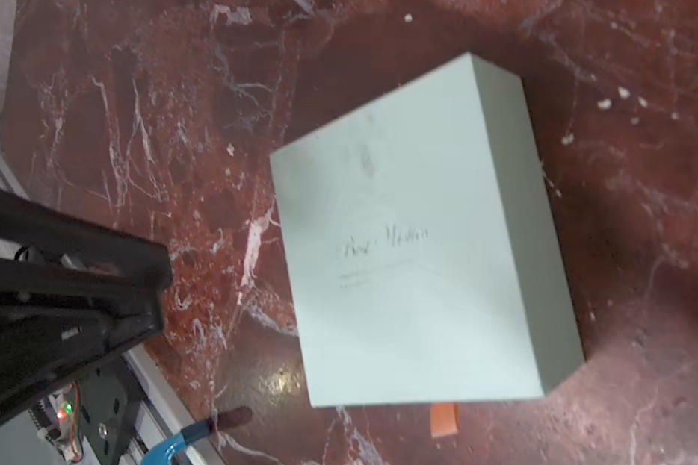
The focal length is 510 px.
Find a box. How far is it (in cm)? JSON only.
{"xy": [416, 224], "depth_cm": 15.8}
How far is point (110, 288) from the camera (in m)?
0.14
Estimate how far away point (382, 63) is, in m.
0.21
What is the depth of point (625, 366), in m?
0.15
